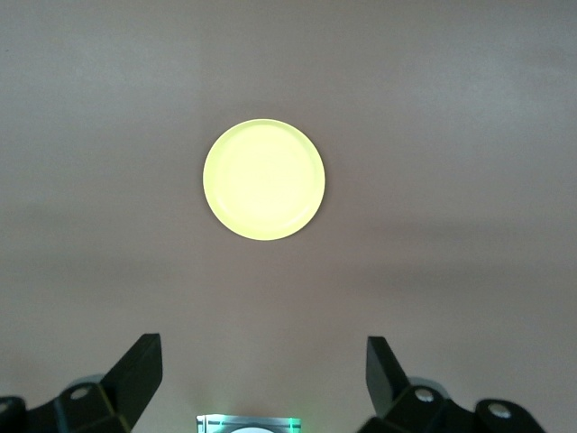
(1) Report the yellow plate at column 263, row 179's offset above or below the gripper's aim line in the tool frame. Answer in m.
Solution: up by 0.074 m
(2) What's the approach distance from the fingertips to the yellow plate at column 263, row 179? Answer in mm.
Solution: about 393 mm
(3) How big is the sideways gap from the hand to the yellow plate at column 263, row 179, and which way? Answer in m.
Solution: left by 0.028 m
